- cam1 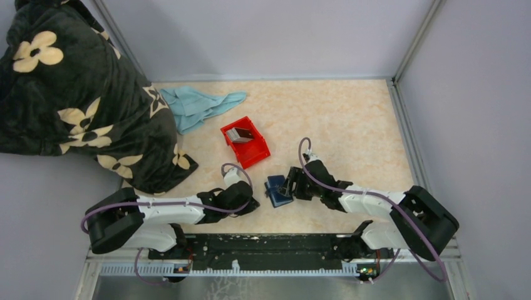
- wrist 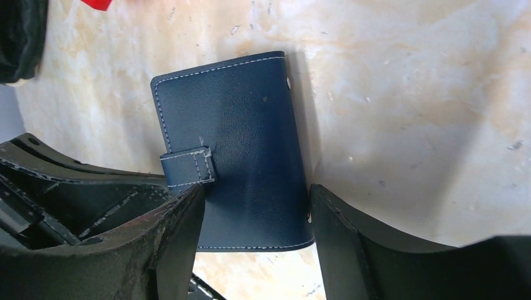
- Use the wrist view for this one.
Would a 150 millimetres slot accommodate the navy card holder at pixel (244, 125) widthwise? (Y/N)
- Y.
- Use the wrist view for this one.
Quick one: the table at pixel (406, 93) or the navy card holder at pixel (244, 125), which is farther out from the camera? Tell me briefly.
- The navy card holder is further.
